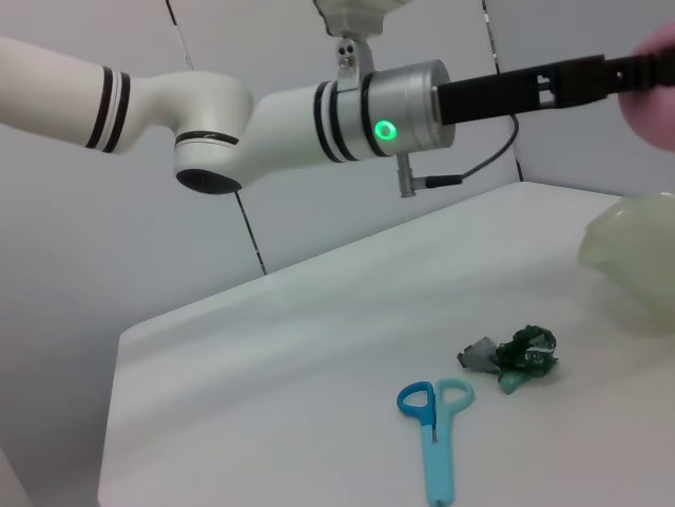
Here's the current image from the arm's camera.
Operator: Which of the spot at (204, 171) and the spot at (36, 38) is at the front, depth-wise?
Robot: The spot at (204, 171).
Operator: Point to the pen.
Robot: Not in the image.
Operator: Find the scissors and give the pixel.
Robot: (435, 429)
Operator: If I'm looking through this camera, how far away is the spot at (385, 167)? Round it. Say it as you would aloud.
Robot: Ninety centimetres.
